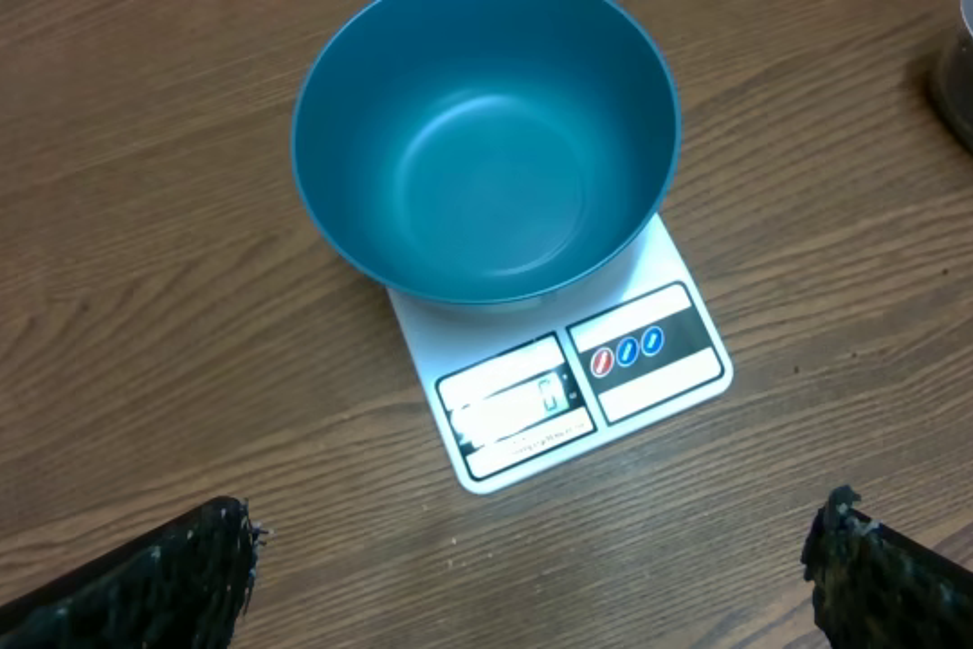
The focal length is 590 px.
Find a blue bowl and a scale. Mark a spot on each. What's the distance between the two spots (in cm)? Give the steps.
Blue bowl: pixel (487, 119), depth ~ 31.7 cm
Scale: pixel (555, 370), depth ~ 30.0 cm
Offset in the image plane ~ 13.9 cm
Depth offset = 31.7 - 30.0 = 1.7 cm
Distance = sqrt(offset in the image plane**2 + depth offset**2) = sqrt(13.9**2 + 1.7**2) = 14.0 cm
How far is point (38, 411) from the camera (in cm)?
32.2
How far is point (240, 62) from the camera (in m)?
0.388
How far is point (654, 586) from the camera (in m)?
0.287
